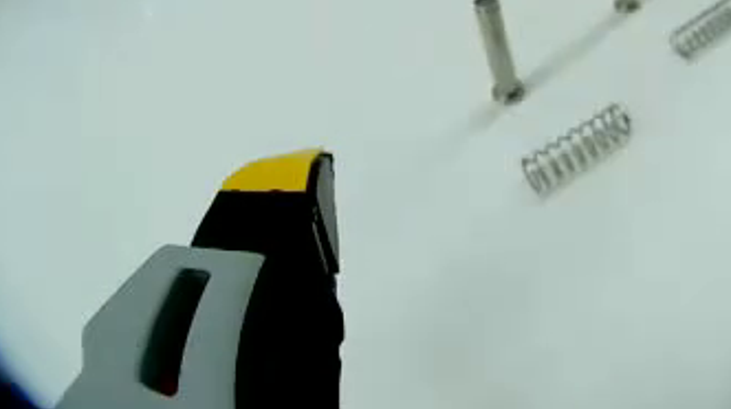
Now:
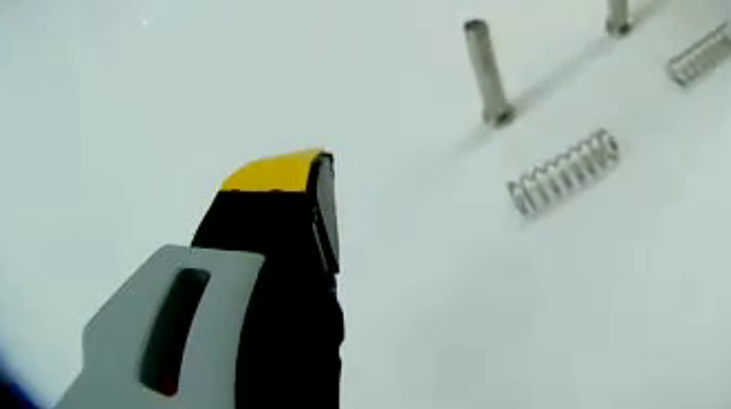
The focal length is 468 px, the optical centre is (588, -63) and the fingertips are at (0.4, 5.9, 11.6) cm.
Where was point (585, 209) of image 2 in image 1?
[595, 186]
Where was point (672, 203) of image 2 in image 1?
[683, 176]
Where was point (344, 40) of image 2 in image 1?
[349, 25]
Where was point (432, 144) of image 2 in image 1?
[441, 123]
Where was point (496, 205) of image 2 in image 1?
[507, 182]
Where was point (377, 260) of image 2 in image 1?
[384, 241]
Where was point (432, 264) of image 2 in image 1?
[443, 245]
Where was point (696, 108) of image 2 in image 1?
[702, 82]
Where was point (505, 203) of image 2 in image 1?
[517, 179]
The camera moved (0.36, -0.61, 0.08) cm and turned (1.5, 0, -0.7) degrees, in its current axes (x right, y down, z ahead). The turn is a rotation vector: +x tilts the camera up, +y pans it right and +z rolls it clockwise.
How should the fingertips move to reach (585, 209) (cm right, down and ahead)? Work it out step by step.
Same point in image 1: (595, 186)
Lens distortion: too large to triangulate
Depth ≈ 17.0 cm
Right of the camera ≈ -0.1 cm
Down from the camera ≈ 11.3 cm
From the fingertips = (right, down, depth) - fingertips = (-0.1, 11.3, 17.0) - (0.4, 5.9, 11.6) = (-0.5, 5.4, 5.4) cm
If I closed now, would that point be between the fingertips? no
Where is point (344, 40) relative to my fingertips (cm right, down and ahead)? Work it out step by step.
Same point in image 1: (349, 25)
Lens distortion: too large to triangulate
Depth ≈ 28.3 cm
Right of the camera ≈ -16.6 cm
Down from the camera ≈ 7.0 cm
From the fingertips = (right, down, depth) - fingertips = (-16.6, 7.0, 28.3) - (0.4, 5.9, 11.6) = (-17.0, 1.1, 16.7) cm
If I closed now, would that point be between the fingertips? no
